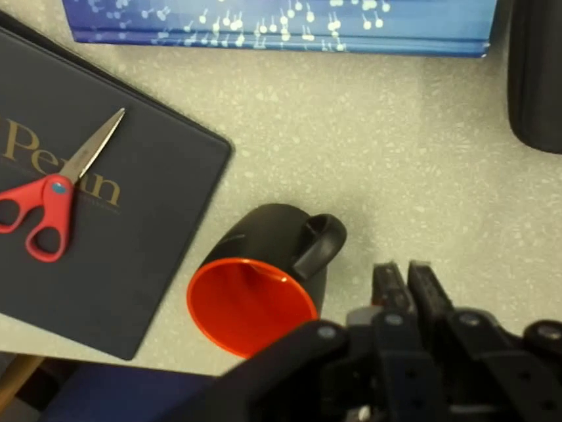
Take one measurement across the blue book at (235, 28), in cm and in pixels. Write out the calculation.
Actual span ~ 23.0 cm
Edge pixels: (71, 28), (490, 28)
Span in pixels = 490 - 71 = 419 px
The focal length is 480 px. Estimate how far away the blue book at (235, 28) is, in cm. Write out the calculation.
Distance from the camera = focal length * actual span / span in pixels = 480 * 23.0 / 419 = 26.3 cm
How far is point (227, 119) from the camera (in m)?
0.331
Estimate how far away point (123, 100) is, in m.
0.322
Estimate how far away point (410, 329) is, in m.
0.123
